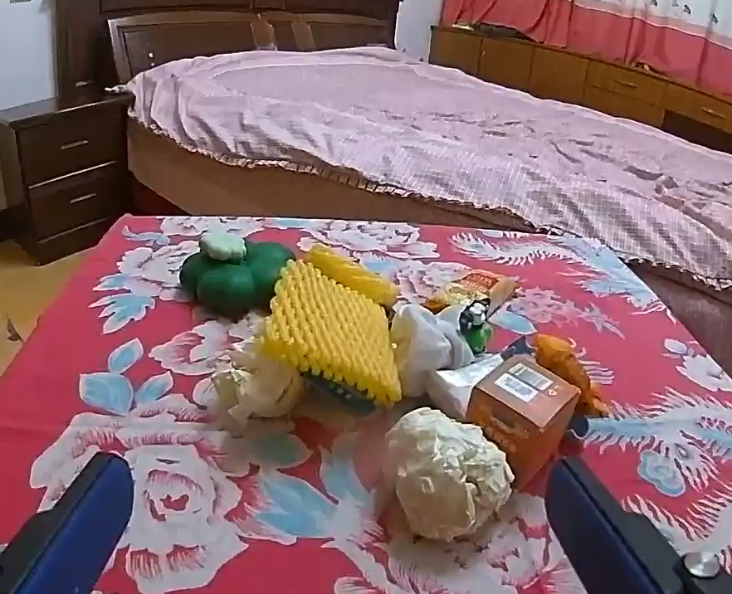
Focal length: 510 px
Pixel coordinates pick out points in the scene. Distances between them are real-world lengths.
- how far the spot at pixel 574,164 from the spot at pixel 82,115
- 1.452 m
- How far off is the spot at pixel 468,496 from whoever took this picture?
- 0.205 m
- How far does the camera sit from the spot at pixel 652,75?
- 2.495 m
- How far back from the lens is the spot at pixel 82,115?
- 1.377 m
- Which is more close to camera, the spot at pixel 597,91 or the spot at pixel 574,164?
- the spot at pixel 574,164
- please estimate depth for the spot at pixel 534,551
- 0.218 m
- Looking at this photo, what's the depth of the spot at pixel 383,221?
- 1.024 m
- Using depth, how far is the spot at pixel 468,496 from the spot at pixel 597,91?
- 3.182 m
